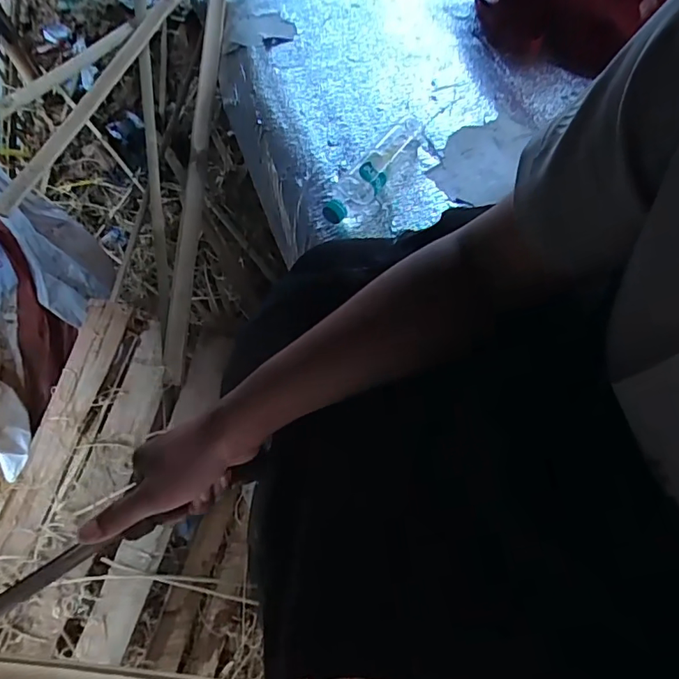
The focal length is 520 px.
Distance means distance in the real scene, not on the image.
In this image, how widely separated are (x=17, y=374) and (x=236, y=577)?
0.62 metres

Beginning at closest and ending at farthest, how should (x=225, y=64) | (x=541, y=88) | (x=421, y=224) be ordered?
(x=421, y=224) → (x=541, y=88) → (x=225, y=64)

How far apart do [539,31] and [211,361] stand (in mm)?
882

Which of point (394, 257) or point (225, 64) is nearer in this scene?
point (394, 257)

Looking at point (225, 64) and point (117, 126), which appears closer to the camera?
point (225, 64)

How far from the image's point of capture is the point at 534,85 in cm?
90.3

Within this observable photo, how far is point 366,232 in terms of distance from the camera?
0.74 m

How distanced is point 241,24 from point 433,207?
598 mm

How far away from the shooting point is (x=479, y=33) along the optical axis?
3.237 ft

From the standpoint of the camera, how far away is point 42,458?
87.2cm

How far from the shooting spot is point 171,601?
76.1cm

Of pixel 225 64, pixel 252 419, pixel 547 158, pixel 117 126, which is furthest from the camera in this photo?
pixel 117 126

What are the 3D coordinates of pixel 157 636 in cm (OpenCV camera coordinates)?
(-26.1, 42.6, 77.0)

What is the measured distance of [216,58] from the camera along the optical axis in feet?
3.25

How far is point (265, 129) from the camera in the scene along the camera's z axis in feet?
2.86

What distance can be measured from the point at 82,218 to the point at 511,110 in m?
1.25

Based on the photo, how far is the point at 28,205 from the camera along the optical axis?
1079 mm

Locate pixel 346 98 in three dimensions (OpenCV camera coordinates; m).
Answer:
(0.012, -0.421, 0.888)

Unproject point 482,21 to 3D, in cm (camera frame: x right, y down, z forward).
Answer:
(28.2, -62.8, 99.7)

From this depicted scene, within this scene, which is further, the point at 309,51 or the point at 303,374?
the point at 309,51

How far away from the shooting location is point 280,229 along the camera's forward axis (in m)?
0.80

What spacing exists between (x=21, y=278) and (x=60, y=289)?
0.09 metres

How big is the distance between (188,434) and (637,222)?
1.109 feet
